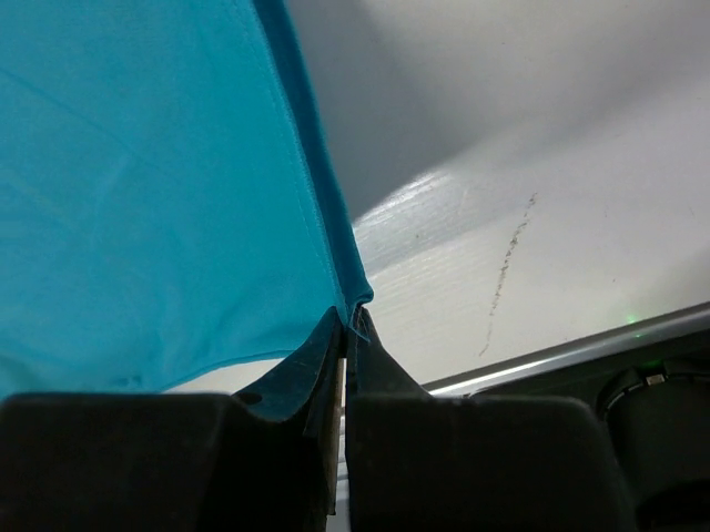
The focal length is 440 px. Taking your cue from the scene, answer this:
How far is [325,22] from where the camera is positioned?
168 mm

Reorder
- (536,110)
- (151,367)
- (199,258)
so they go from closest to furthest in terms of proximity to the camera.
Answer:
(536,110), (199,258), (151,367)

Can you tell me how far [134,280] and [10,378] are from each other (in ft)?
0.675

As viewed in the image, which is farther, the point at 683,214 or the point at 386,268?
the point at 386,268

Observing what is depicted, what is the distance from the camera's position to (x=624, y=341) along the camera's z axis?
0.218 meters

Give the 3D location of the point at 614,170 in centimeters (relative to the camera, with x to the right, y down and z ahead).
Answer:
(10.1, -3.8, 17.5)

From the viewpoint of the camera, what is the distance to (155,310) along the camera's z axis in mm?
285

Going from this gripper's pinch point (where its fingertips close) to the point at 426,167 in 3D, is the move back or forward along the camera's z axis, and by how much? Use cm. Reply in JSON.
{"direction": "forward", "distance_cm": 4.3}

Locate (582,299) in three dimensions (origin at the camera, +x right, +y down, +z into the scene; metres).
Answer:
(0.107, 0.018, 0.211)

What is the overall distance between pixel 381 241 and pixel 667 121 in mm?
127

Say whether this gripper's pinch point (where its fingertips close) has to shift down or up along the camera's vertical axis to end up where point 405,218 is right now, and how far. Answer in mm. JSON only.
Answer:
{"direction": "up", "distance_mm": 40}

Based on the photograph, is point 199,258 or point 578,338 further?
point 199,258

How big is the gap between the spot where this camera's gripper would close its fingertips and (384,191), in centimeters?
7.6

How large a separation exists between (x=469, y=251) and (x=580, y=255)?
0.050 m

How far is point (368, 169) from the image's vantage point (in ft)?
0.651

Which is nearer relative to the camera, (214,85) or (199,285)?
(214,85)

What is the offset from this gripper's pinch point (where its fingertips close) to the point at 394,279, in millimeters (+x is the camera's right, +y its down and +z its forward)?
(21, -10, 81)

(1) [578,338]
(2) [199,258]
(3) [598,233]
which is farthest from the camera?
(2) [199,258]

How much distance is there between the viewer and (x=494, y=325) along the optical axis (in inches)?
9.14

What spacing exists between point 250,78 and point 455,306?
0.484 ft

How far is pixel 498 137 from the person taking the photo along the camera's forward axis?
178mm

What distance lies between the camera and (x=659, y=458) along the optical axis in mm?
177

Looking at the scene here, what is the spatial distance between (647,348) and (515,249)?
8.4cm

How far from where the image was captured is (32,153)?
232 mm

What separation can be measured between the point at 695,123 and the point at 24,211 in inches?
13.38

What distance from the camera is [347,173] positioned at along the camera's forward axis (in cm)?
20.2

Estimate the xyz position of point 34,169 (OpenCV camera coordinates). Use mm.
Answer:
(-181, -52, 237)
